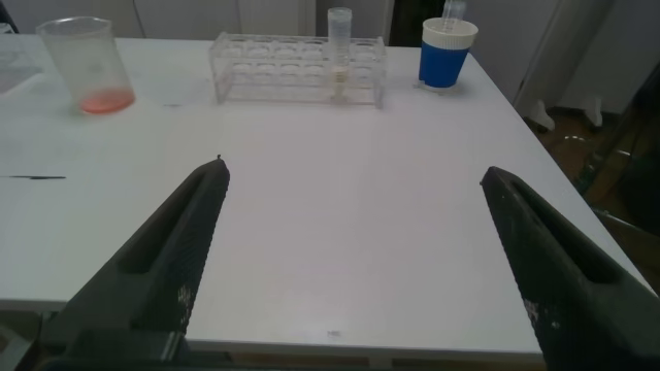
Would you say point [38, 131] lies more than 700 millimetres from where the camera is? No.
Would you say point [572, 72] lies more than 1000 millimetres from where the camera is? Yes.
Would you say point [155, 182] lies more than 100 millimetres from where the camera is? Yes.
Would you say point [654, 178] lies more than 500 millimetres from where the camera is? Yes.
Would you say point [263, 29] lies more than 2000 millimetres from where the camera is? No.
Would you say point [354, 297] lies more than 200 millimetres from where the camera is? Yes.
